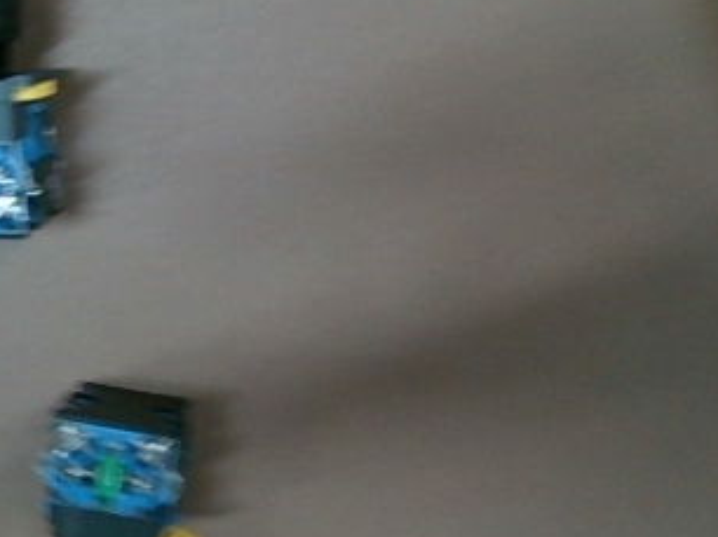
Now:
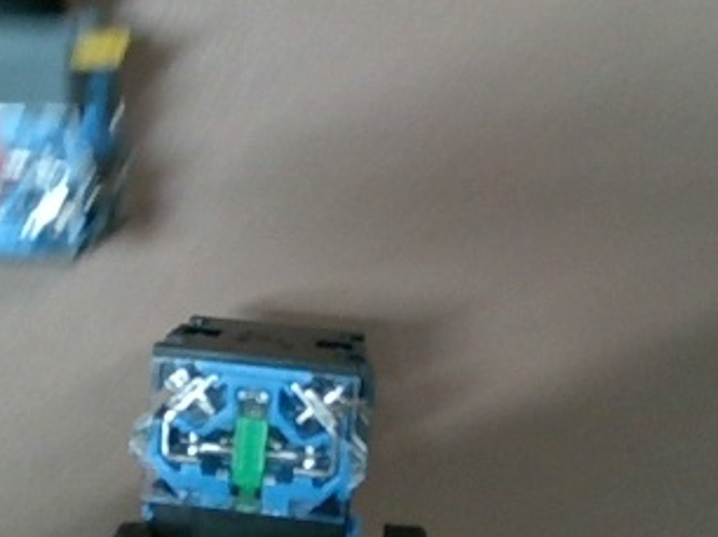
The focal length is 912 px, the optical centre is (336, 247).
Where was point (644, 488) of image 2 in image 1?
[442, 393]
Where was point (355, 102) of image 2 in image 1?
[224, 119]
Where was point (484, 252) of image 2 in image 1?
[321, 225]
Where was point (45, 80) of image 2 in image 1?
out of view
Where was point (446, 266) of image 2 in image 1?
[294, 236]
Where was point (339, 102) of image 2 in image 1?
[212, 119]
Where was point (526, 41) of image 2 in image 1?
[346, 73]
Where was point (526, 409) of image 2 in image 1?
[355, 337]
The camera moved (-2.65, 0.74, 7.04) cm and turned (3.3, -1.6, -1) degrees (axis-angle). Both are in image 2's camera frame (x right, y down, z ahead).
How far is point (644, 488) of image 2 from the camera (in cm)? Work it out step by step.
Same point in image 1: (442, 393)
Lens distortion: small
Without the rotation = (442, 393) rotated by (-3.3, 1.6, 1) degrees = (466, 450)
Parallax in x = 466 − 644 = -178 px
Pixels from centre = 466 − 336 = 130 px
Depth = (focal length × move right − pixels from centre × move ahead) ÷ parallax = (912 × (-2.65) − 130 × 7.04) ÷ (-178) = (-2416.8 − 915.2) ÷ (-178) = -3332 ÷ (-178) = 18.7 cm
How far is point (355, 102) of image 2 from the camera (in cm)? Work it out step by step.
Same point in image 1: (224, 119)
Lens distortion: small
Without the rotation = (224, 119) rotated by (-3.3, 1.6, 1) degrees = (252, 171)
Parallax in x = 252 − 355 = -103 px
Pixels from centre = 252 − 336 = -84 px
Depth = (focal length × move right − pixels from centre × move ahead) ÷ parallax = (912 × (-2.65) − (-84) × 7.04) ÷ (-103) = (-2416.8 − (-591.36)) ÷ (-103) = -1825.44 ÷ (-103) = 17.7 cm
